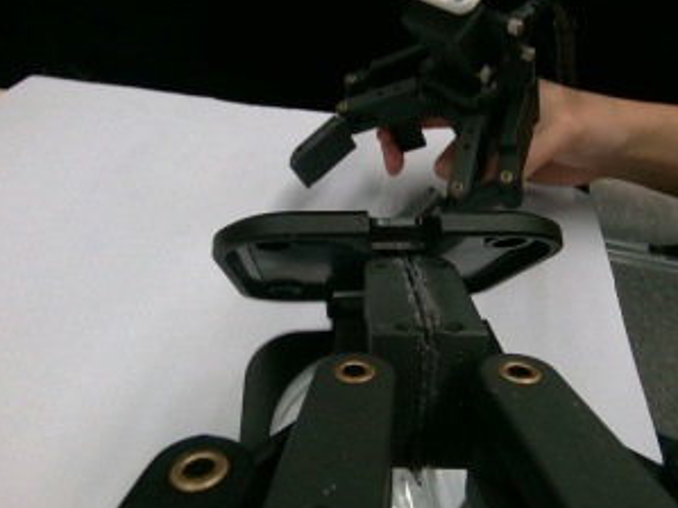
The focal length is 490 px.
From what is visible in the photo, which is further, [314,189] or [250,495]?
[314,189]

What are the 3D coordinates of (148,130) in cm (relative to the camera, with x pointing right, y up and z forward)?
(-15.7, 10.2, 41.6)

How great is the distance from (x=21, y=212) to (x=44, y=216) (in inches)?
0.66

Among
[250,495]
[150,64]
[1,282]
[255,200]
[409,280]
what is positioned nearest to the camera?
[250,495]

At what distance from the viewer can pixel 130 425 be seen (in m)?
0.225

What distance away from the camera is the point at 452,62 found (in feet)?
0.825

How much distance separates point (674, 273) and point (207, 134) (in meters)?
1.224

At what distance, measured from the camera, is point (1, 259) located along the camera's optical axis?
0.305m

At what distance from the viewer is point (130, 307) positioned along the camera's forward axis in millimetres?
277

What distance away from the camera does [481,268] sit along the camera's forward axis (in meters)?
0.130

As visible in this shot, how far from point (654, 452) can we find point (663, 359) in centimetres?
95.8

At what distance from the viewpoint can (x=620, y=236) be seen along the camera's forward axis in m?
1.271

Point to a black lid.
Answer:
(388, 246)

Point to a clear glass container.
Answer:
[416,493]

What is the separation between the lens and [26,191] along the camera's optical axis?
13.98 inches

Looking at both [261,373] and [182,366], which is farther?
[182,366]

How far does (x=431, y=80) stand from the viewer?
26.3 cm

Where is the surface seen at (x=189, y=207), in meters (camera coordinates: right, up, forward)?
(-0.102, 0.032, 0.343)

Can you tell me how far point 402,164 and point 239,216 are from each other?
11.5cm
